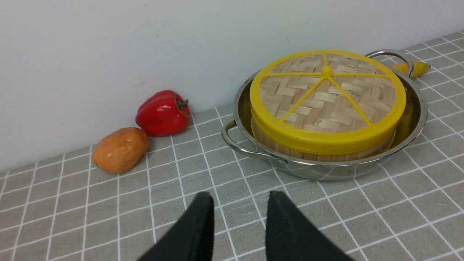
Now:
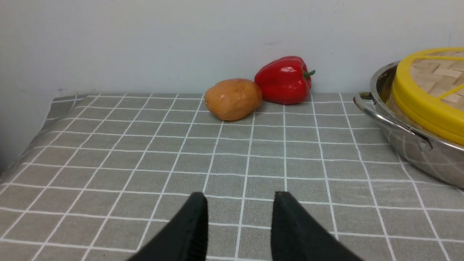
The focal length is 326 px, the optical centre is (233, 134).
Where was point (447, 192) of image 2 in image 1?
[309, 186]
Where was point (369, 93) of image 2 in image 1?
[234, 122]
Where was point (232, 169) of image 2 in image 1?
[140, 226]
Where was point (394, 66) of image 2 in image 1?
[249, 85]
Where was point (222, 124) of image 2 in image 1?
[118, 178]
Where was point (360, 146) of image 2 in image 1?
[240, 162]
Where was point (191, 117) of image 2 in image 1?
[86, 178]
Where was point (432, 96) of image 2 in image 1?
[278, 119]
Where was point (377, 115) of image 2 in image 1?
[240, 149]
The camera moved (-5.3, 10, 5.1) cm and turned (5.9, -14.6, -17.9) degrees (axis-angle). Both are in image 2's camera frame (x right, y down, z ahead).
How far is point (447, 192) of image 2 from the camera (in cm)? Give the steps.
Match in image 1: (309, 186)
Lens distortion: small
Without the rotation = (309, 186) rotated by (-5.9, 14.6, 17.9) degrees = (378, 265)
Shift in y = 265 - 192 = 73 px
Pixels from centre = 265 - 134 = 131 px
Depth = (focal length * move down - pixels from centre * move ahead) / shift = (326 * 10 - 131 * 5.1) / 73 = (3260 - 668.1) / 73 = 2591.9 / 73 = 35.5 cm
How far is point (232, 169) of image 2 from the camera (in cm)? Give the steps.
Match in image 1: (140, 226)
Lens distortion: small
Without the rotation = (140, 226) rotated by (-5.9, 14.6, 17.9) degrees = (195, 237)
Shift in y = 237 - 169 = 68 px
Pixels from centre = 237 - 134 = 103 px
Depth = (focal length * move down - pixels from centre * move ahead) / shift = (326 * 10 - 103 * 5.1) / 68 = (3260 - 525.3) / 68 = 2734.7 / 68 = 40.2 cm
